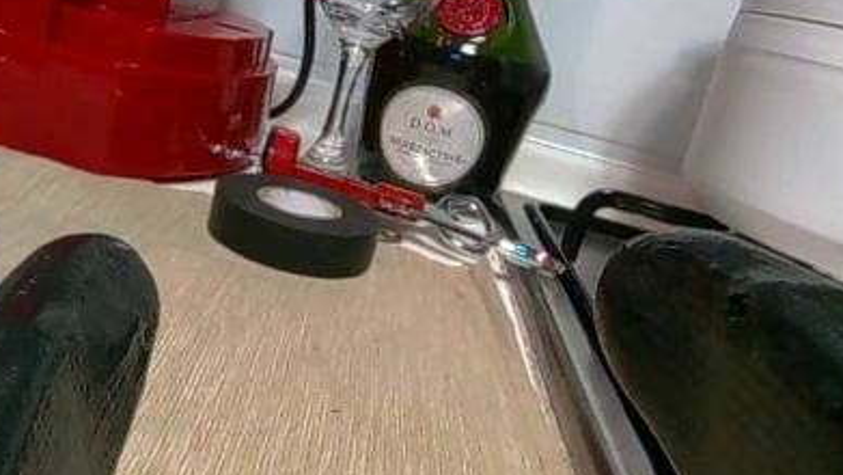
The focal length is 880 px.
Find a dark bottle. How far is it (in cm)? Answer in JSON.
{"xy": [453, 96], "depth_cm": 46.4}
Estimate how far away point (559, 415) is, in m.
0.271
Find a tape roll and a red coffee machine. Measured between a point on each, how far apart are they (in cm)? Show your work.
Tape roll: pixel (292, 225), depth ~ 33.9 cm
Red coffee machine: pixel (37, 31), depth ~ 38.2 cm
Gap in the image plane ~ 14.0 cm
Depth gap = 38.2 - 33.9 = 4.3 cm
Distance = sqrt(gap in the image plane**2 + depth gap**2) = sqrt(14.0**2 + 4.3**2) = 14.6 cm
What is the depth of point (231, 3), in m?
0.577
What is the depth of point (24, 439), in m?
0.063
